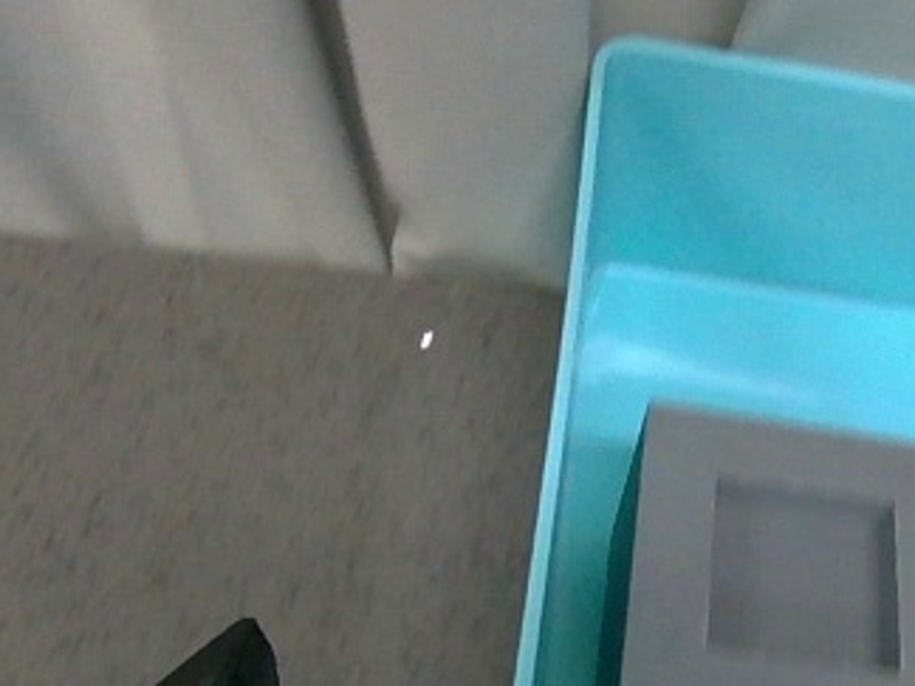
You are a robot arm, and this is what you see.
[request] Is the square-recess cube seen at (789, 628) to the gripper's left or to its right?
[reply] Hmm, right.
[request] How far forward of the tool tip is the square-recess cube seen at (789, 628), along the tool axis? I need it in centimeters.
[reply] 14.5 cm along the approach axis.
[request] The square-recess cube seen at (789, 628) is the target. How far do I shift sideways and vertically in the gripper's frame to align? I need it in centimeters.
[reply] Shift 3.1 cm to the right and 11.6 cm down.
